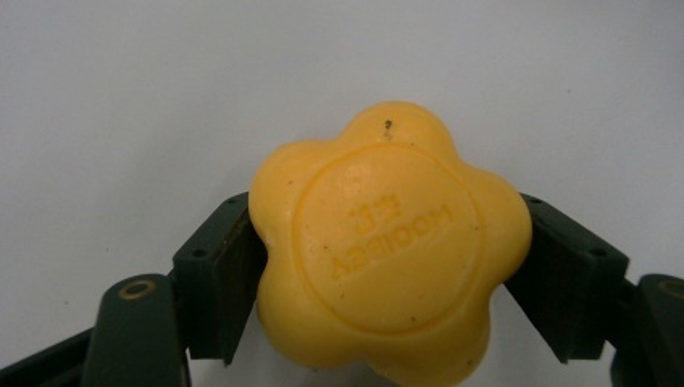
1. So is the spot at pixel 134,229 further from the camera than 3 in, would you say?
yep
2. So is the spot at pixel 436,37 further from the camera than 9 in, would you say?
nope
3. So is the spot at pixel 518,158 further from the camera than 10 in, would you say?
nope
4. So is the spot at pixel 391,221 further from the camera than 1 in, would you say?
yep
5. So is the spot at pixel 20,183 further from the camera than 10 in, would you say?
nope
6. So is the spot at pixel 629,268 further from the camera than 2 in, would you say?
yep
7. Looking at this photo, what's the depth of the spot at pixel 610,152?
~4.4 in
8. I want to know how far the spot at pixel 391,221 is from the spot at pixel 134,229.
~3.4 in
